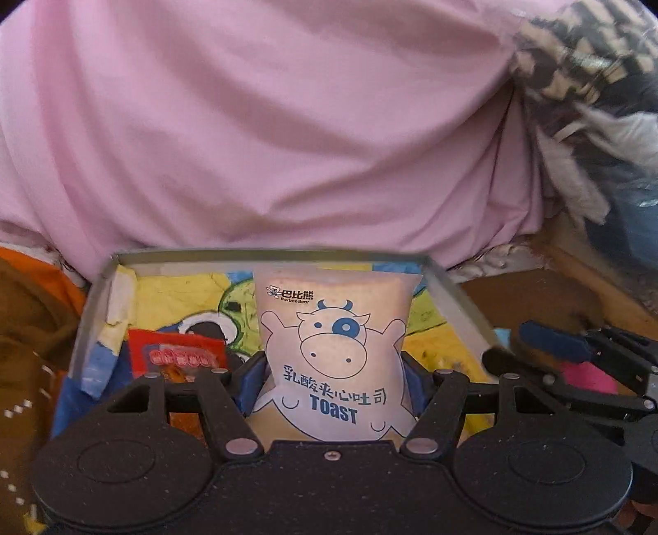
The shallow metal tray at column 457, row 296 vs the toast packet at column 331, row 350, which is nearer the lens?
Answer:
I'd say the toast packet.
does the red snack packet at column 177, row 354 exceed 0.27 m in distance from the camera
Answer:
No
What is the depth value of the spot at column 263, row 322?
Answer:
Approximately 0.142 m.
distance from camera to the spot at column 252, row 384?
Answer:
Around 0.113 m.
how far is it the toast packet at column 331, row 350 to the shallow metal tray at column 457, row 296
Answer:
~0.227 m
